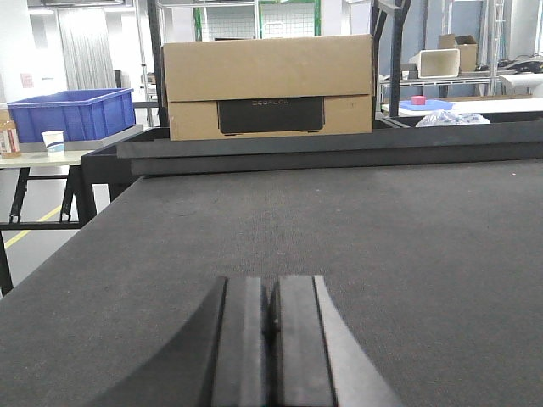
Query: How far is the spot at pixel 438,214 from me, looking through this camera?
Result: 0.628 m.
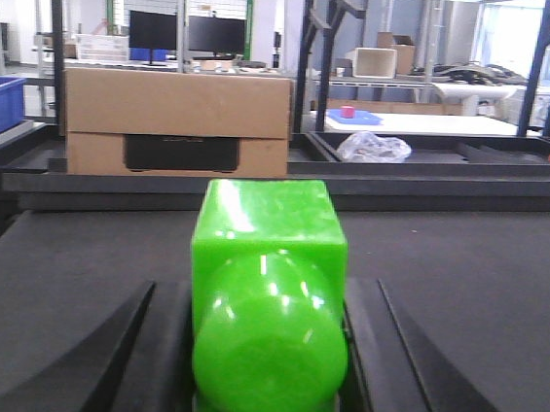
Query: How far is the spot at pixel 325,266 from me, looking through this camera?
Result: 0.098 m.
